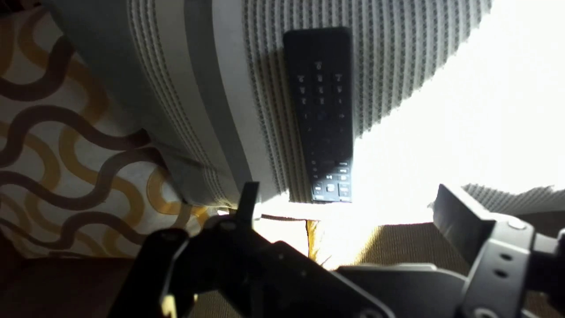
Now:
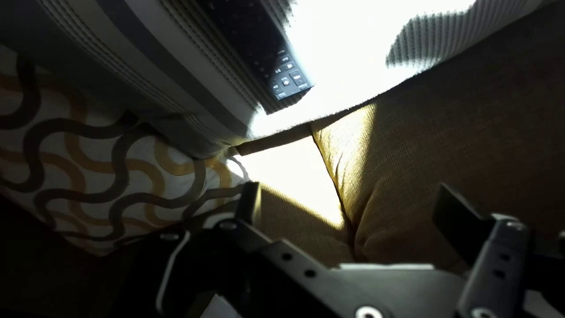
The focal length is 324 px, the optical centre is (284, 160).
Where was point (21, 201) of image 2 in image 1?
out of view
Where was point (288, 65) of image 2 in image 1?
[342, 177]
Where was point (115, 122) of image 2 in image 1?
[124, 136]
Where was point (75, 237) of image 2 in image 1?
[11, 230]
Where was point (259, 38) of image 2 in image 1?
[329, 143]
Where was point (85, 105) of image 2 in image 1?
[103, 109]
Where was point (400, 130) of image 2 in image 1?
[401, 262]
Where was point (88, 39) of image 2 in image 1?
[157, 69]
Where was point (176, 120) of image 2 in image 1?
[193, 168]
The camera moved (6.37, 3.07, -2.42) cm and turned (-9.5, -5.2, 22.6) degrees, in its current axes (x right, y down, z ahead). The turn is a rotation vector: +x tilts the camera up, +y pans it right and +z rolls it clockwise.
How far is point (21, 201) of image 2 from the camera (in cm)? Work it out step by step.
Same point in image 1: out of view, so can't triangulate
Estimated depth ~ 58.0 cm
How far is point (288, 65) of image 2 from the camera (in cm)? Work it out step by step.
Same point in image 1: (342, 177)
Lens distortion: small
Corrected for the turn = (342, 177) rotated by (9.5, 5.2, -22.6) degrees = (365, 94)
Parallax in x = 365 - 288 = 77 px
Pixels from centre = 365 - 284 = 81 px
Depth = (focal length * move right - pixels from centre * move ahead) / parallax = (324 * 6.37 - 81 * (-2.42)) / 77 = (2063.88 - (-196.02)) / 77 = 2259.9 / 77 = 29.3 cm
